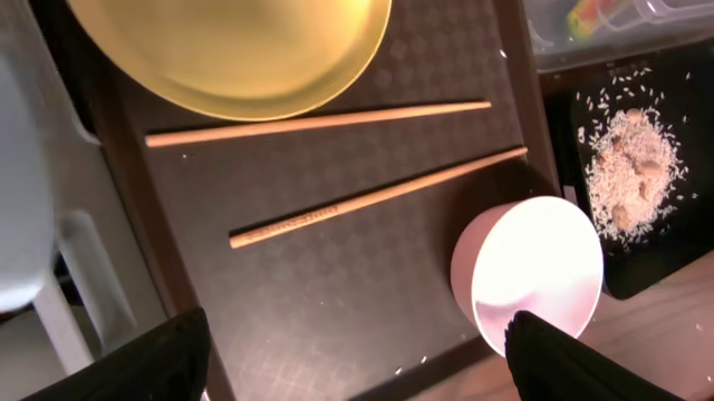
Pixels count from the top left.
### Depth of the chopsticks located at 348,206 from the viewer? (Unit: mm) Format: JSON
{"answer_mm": 254}

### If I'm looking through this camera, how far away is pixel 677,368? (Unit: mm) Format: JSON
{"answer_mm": 377}

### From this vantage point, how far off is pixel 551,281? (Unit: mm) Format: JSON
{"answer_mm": 289}

